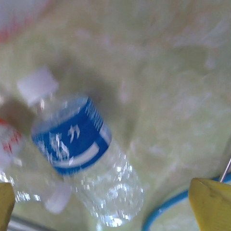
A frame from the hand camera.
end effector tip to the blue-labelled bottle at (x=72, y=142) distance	2.4 in
